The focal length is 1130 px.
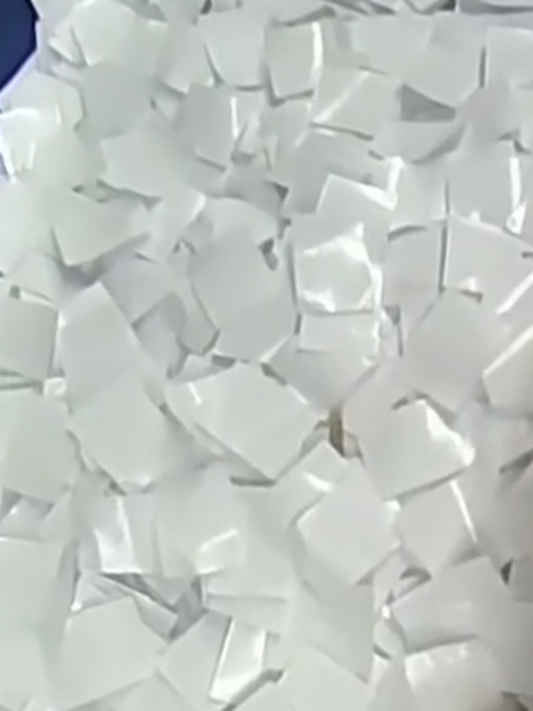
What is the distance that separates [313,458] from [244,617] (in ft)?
0.100

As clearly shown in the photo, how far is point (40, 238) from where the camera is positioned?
242mm

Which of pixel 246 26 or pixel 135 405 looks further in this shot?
pixel 246 26

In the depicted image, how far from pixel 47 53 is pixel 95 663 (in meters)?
0.136

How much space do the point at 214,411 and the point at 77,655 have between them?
0.051 m

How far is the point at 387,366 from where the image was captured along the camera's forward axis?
0.213 m

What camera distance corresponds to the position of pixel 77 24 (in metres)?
0.257

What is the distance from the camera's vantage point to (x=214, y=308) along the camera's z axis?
8.67 inches

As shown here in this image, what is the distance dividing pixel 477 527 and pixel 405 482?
0.050ft

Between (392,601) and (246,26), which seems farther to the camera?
(246,26)

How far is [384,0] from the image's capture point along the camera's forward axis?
0.259 metres

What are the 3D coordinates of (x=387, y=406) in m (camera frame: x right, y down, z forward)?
(0.023, 0.010, 0.212)

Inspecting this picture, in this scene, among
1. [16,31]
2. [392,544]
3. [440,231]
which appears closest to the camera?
[392,544]

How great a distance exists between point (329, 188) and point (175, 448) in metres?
0.059

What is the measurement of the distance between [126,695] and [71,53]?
0.141 m

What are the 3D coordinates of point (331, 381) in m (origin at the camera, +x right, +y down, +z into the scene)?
(0.012, 0.005, 0.213)

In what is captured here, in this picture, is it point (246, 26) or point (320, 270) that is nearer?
point (320, 270)

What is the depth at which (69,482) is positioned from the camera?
219 mm

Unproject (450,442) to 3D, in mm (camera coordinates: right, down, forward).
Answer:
(34, 16, 207)

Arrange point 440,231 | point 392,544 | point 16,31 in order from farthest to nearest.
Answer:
point 16,31, point 440,231, point 392,544

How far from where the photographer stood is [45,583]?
0.710ft

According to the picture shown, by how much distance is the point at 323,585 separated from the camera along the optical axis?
0.204 m

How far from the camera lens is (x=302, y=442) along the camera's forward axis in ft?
0.693
